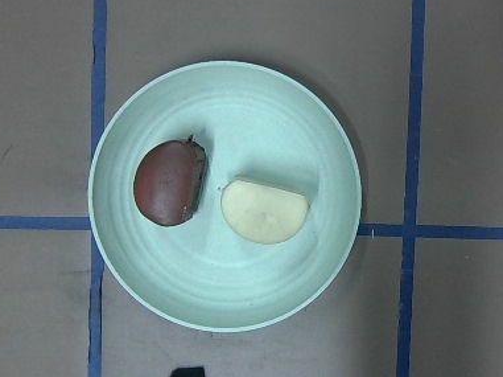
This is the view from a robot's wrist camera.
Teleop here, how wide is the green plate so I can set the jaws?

19.9 cm

